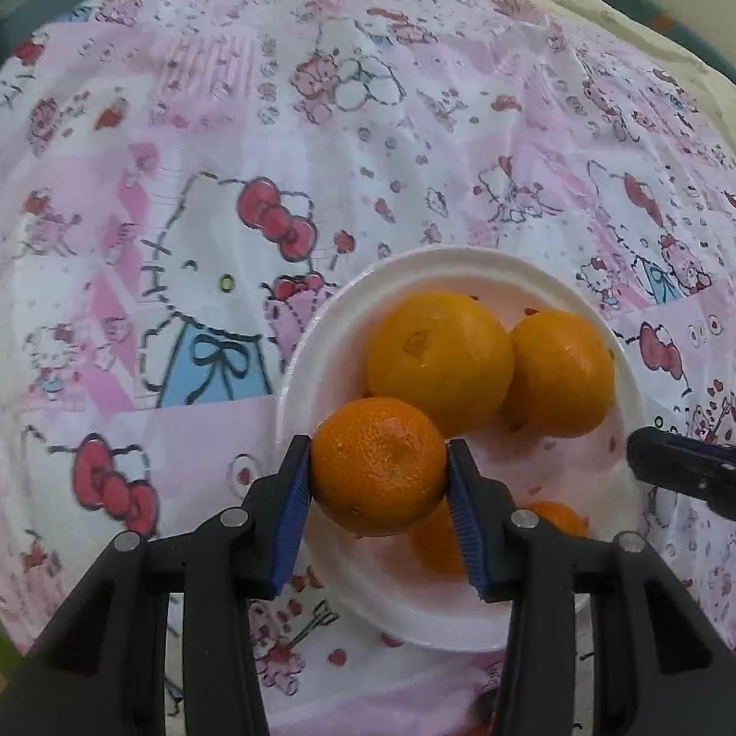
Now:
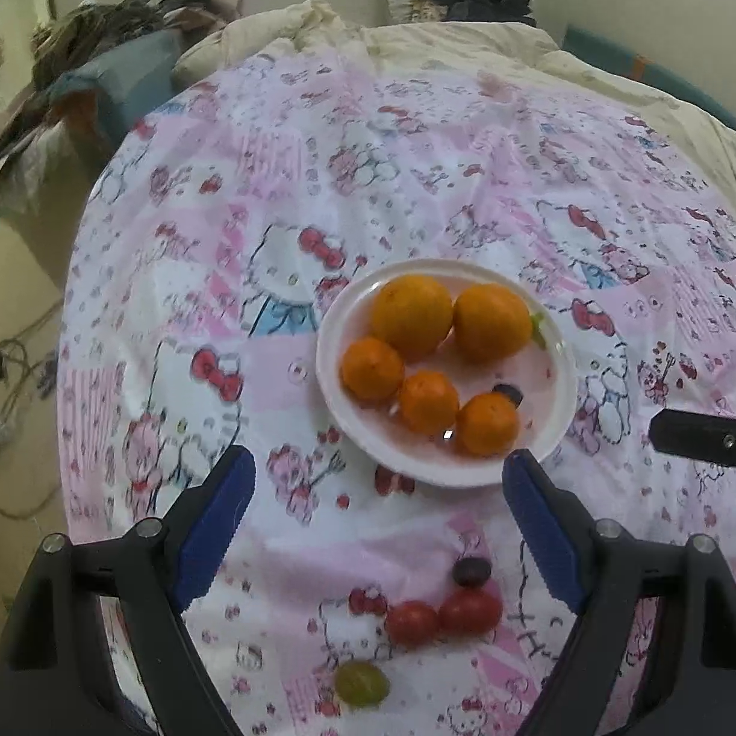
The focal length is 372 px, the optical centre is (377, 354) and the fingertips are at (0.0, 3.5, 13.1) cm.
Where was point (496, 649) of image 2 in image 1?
out of view
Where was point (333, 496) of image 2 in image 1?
[323, 653]
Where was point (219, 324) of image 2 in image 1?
[108, 384]
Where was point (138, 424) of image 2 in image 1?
[31, 561]
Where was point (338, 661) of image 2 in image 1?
out of view
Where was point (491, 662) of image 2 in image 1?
out of view
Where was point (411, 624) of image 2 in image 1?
out of view
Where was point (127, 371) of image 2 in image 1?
[1, 463]
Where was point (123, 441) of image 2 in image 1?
[23, 578]
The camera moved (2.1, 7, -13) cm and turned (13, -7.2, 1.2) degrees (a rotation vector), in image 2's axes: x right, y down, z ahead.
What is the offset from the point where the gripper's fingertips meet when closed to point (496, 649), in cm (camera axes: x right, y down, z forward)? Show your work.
Same point in image 1: out of view, so can't triangulate
Depth ≈ 16.6 cm
Right of the camera ≈ 7.3 cm
Down from the camera ≈ 18.1 cm
From the fingertips = (right, down, depth) - fingertips = (7.3, 18.1, 16.6) - (0.0, 3.5, 13.1) = (7.3, 14.6, 3.5) cm
Between the fingers? no
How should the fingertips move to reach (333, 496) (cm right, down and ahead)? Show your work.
Same point in image 1: (323, 653)
Lens distortion: too large to triangulate
Depth ≈ 22.4 cm
Right of the camera ≈ -2.8 cm
Down from the camera ≈ 9.1 cm
From the fingertips = (right, down, depth) - fingertips = (-2.8, 9.1, 22.4) - (0.0, 3.5, 13.1) = (-2.8, 5.6, 9.3) cm
Between the fingers? no
